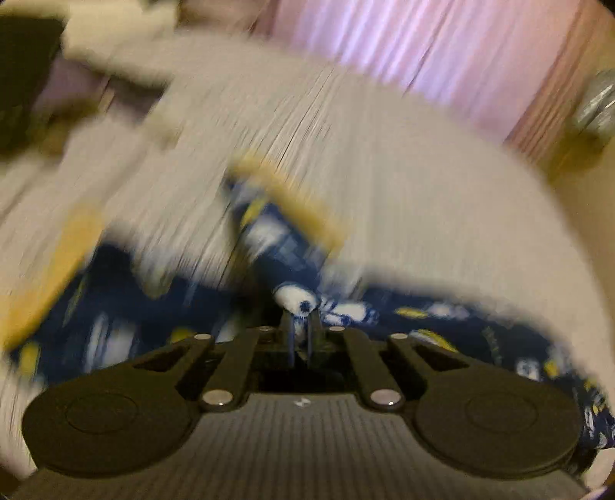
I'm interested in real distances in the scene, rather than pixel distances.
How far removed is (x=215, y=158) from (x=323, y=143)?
220 millimetres

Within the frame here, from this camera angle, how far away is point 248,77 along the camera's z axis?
2.204ft

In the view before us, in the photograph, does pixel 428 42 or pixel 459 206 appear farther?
pixel 428 42

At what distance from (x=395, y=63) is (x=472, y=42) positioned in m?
0.515

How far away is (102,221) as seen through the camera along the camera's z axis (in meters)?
0.284

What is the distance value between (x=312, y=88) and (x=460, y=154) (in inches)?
19.12

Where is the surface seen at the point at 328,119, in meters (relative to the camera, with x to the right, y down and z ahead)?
(0.058, -0.307, 0.618)

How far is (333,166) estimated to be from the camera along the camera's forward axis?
494 millimetres

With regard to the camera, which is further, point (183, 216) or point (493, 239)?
point (493, 239)

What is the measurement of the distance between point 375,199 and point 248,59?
69.8 centimetres

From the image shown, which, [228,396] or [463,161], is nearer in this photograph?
[228,396]

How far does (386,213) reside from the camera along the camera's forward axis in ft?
1.486

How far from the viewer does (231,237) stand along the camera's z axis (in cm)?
32.8

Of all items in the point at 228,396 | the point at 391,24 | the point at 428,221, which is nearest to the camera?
the point at 228,396

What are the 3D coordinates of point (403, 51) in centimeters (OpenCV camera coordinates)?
(58.3, -115.8, 130.4)

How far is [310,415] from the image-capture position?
5.8 centimetres

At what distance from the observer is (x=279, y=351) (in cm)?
9.7

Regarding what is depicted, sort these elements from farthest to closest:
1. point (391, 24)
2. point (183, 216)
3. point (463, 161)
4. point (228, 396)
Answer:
point (391, 24)
point (463, 161)
point (183, 216)
point (228, 396)

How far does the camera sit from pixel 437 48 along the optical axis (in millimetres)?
1220

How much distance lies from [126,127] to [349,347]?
52.7cm

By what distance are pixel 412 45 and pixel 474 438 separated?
1.824m

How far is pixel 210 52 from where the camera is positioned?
0.767m

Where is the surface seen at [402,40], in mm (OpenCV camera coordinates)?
(571, -1209, 1259)
